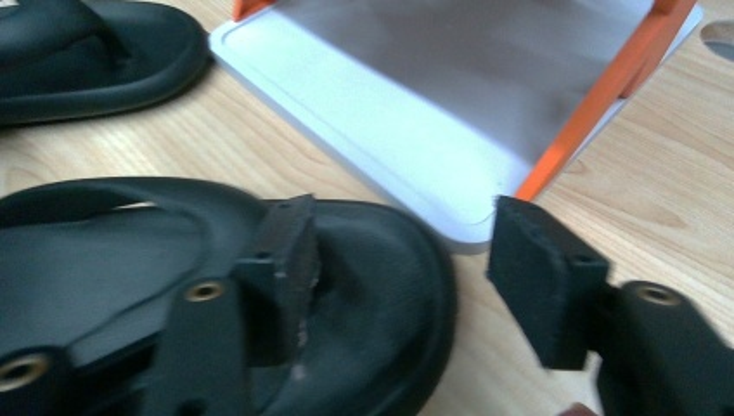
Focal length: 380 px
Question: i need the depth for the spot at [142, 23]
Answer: The depth is 26.1 centimeters.

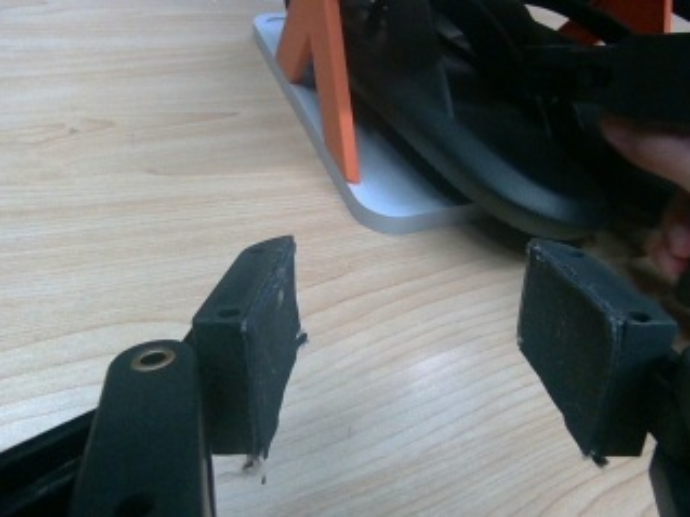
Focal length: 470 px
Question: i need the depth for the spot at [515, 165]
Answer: The depth is 21.0 centimeters.

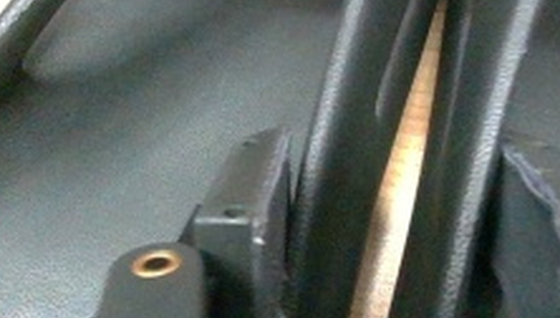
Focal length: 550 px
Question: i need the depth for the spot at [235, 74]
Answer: The depth is 16.2 centimeters.

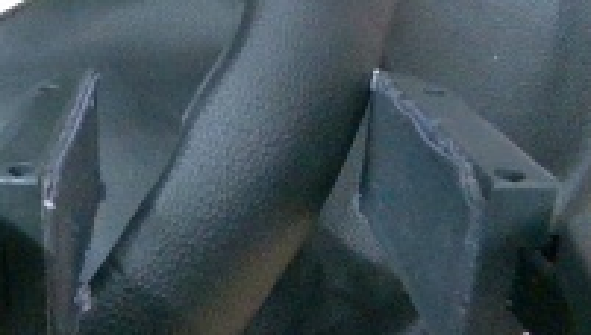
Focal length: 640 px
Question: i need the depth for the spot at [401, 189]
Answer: The depth is 9.4 centimeters.

